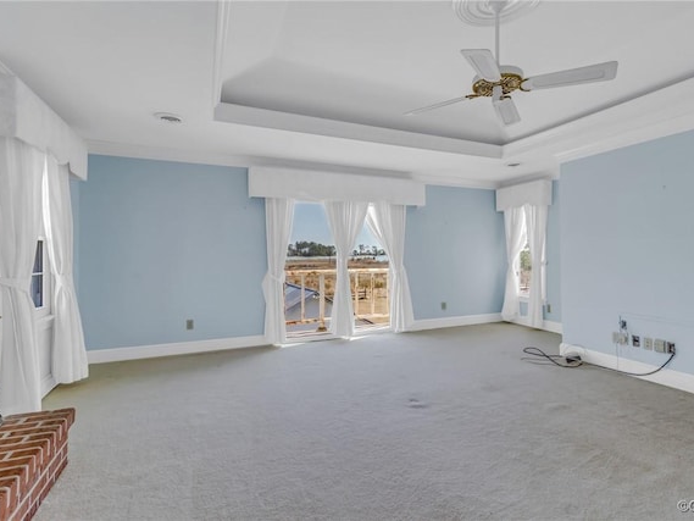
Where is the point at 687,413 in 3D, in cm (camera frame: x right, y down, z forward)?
(247, 111, 264)

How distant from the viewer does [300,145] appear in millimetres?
4140

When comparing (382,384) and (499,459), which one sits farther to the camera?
(382,384)

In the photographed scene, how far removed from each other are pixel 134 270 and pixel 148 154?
1.28m

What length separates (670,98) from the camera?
116 inches

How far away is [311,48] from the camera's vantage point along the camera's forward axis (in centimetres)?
289

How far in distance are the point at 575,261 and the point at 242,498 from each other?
12.7 feet

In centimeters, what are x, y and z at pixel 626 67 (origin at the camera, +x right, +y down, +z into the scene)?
(219, -151, 288)

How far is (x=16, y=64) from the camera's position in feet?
7.93

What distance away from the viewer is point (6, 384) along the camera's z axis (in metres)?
2.58

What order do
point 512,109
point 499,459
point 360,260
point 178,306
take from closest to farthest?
point 499,459, point 512,109, point 178,306, point 360,260

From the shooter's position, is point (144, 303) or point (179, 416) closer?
point (179, 416)

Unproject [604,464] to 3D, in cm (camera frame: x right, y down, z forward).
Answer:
(143, 113, 204)

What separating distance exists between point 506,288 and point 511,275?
23 cm

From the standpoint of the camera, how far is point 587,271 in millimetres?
3921

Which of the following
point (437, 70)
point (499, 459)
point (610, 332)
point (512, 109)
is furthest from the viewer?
point (610, 332)

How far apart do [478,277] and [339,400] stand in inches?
150

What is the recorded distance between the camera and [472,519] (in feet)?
5.48

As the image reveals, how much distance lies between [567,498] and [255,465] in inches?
63.5

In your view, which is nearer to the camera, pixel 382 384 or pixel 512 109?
pixel 512 109

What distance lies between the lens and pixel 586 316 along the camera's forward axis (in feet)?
12.9

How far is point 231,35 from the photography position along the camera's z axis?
2.66 metres

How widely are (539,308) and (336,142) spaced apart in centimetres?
382
